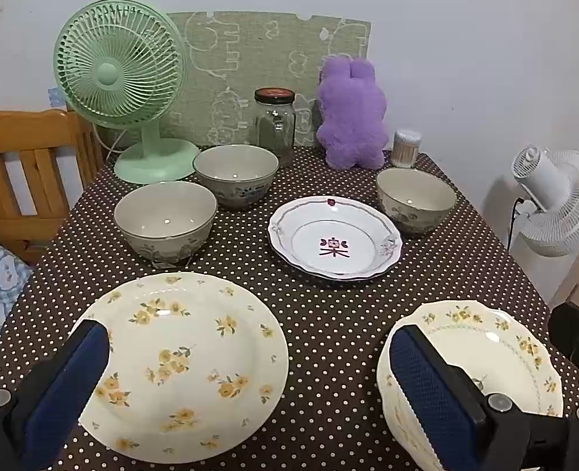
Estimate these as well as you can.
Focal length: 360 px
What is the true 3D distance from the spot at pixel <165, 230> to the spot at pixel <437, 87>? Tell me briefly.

About 66.6 cm apart.

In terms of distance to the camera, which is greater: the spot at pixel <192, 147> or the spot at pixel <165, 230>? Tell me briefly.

The spot at pixel <192, 147> is deeper.

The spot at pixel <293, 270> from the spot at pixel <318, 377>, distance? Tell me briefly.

It comes to 15.5 cm.

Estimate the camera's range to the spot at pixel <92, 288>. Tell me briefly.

Depth: 38.3 cm.

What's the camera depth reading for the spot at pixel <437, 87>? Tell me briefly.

About 72.2 cm.

